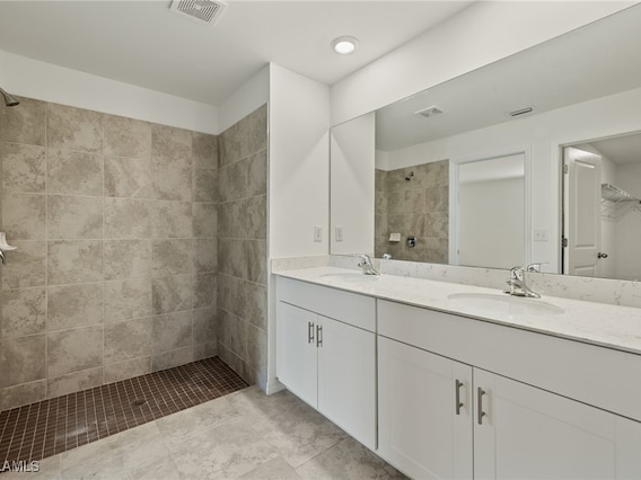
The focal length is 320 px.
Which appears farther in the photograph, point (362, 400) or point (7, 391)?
point (7, 391)

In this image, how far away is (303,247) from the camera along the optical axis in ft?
8.05

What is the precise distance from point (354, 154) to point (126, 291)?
6.98 ft

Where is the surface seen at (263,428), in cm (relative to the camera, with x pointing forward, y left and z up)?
(192, 34, -114)

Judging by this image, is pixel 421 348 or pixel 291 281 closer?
pixel 421 348

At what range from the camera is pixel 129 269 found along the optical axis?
2585 mm

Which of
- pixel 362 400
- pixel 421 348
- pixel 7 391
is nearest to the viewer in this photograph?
pixel 421 348

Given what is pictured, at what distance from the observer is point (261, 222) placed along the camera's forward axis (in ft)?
7.66

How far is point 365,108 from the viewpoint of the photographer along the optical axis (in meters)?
2.30

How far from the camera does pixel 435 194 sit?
2.01 m

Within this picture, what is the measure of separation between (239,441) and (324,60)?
2.48 metres

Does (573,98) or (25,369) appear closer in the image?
(573,98)

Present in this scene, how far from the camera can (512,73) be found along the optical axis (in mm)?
1592

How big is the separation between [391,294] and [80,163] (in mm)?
2425

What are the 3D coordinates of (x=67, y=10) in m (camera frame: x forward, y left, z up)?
(1.74, 1.38, 1.25)

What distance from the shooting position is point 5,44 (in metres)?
2.03

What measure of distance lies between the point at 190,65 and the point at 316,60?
916 mm

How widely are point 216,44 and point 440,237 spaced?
6.15 feet

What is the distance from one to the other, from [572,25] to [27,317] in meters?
3.52

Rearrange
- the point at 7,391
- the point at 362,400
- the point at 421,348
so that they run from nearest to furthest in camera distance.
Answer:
the point at 421,348, the point at 362,400, the point at 7,391

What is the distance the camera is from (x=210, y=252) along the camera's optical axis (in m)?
2.98

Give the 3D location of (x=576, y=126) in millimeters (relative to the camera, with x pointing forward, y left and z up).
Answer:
(1404, -1136, 504)

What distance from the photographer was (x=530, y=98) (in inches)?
61.2
